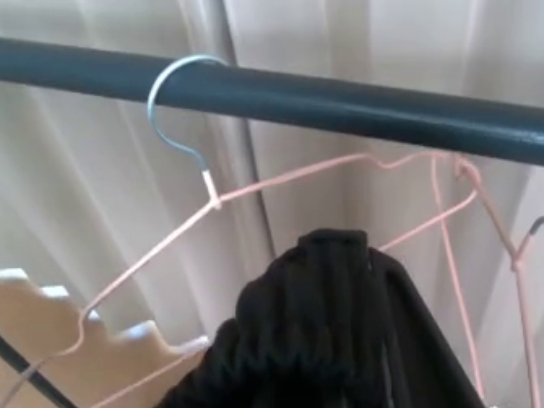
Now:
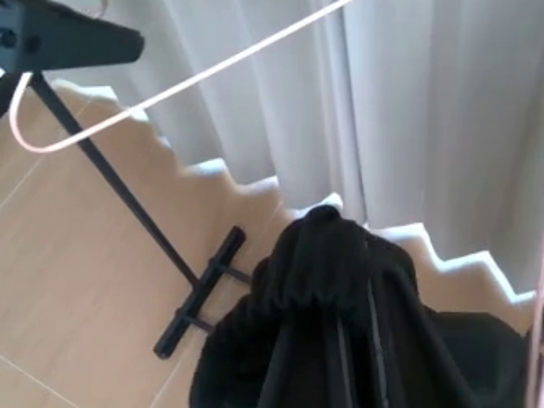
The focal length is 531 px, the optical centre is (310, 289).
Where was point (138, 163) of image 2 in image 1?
[57, 342]
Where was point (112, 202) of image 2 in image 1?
[31, 387]
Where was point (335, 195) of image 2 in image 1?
hidden
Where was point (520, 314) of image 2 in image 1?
out of view
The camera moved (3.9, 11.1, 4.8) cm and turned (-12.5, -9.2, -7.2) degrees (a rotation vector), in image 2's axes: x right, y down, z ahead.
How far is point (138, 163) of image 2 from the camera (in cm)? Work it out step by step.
In image 1: (57, 342)
Lens distortion: small
Corrected for the turn = (57, 342) rotated by (12.5, 9.2, 7.2) degrees = (156, 201)
Parallax in y = 201 - 163 = 38 px
Pixels from centre = 201 - 289 = -88 px
Depth = (focal length * move down - pixels from centre * move ahead) / parallax = (531 * 11.1 - (-88) * 4.8) / 38 = (5894.1 - (-422.4)) / 38 = 6316.5 / 38 = 166.2 cm
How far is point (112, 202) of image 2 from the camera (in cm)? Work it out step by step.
In image 1: (31, 387)
Lens distortion: small
Corrected for the turn = (31, 387) rotated by (12.5, 9.2, 7.2) degrees = (132, 240)
Parallax in y = 240 - 202 = 38 px
Pixels from centre = 240 - 289 = -49 px
Depth = (focal length * move down - pixels from centre * move ahead) / parallax = (531 * 11.1 - (-49) * 4.8) / 38 = (5894.1 - (-235.2)) / 38 = 6129.3 / 38 = 161.3 cm
